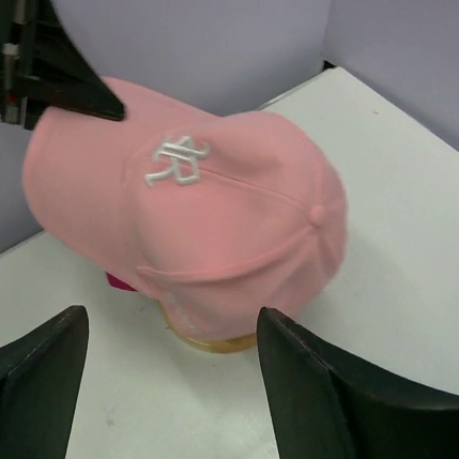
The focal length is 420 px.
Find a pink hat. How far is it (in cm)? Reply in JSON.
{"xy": [213, 213], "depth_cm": 28.0}
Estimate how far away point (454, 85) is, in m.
0.519
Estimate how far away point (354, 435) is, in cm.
6.8
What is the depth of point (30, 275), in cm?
57.9
